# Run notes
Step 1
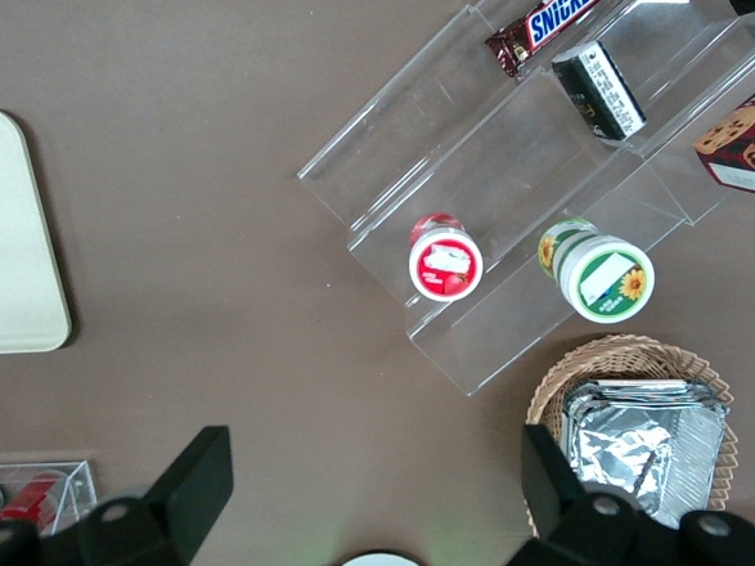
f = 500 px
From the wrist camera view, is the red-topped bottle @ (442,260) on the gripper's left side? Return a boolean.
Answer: False
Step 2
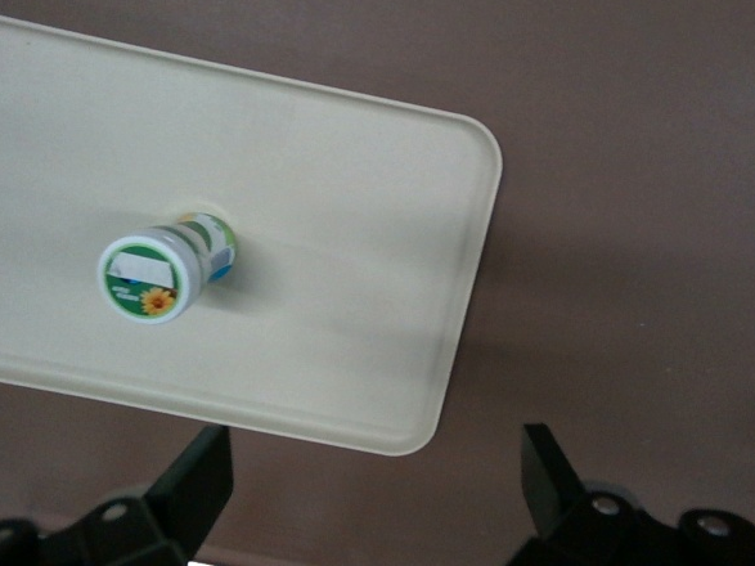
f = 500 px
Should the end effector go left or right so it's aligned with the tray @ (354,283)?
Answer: left
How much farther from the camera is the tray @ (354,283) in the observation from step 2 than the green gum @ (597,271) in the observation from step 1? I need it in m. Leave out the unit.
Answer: 0.063
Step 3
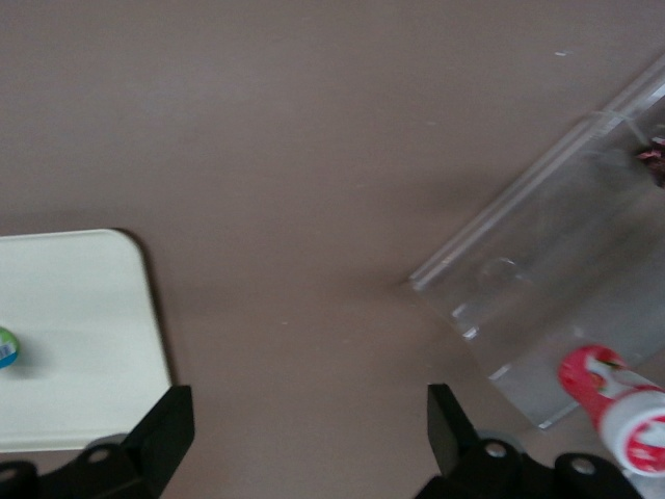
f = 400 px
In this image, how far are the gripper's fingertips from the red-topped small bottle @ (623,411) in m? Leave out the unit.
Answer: 0.231
